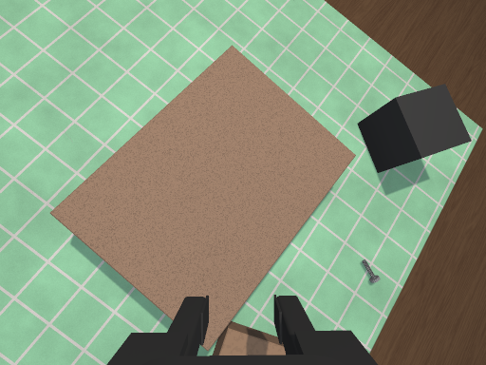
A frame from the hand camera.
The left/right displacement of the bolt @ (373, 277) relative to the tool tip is 12.8 centimetres to the right.
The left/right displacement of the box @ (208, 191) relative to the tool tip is 2.5 centimetres to the left.
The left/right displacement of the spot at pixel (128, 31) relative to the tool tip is 11.2 centimetres to the left.
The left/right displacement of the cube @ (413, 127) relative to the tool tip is 15.2 centimetres to the right.
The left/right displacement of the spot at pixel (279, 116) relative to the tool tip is 3.2 centimetres to the right.
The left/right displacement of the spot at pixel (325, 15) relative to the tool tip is 9.9 centimetres to the right.
